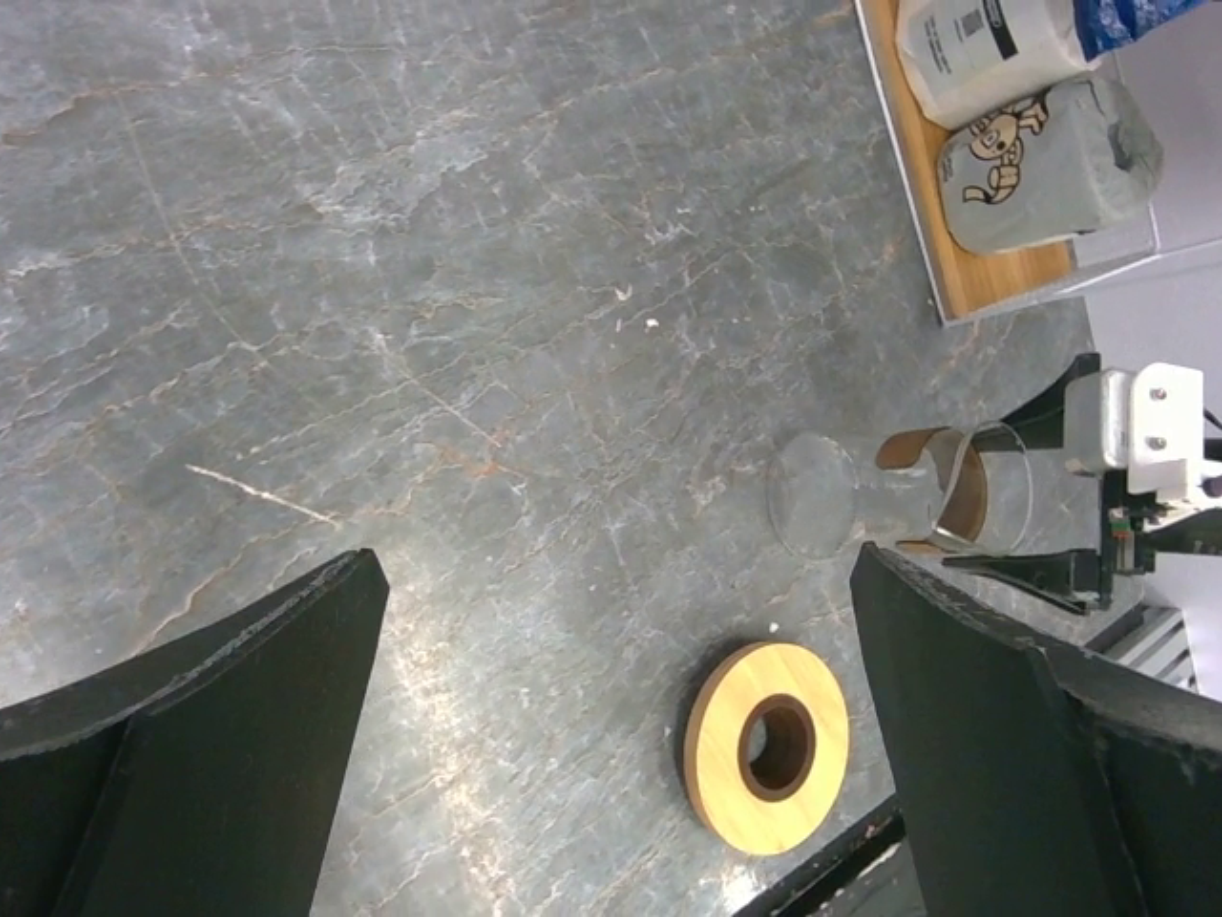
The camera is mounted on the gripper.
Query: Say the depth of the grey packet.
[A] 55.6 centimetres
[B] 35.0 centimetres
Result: [A] 55.6 centimetres
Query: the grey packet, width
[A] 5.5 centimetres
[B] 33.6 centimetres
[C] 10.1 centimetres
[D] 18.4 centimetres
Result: [C] 10.1 centimetres
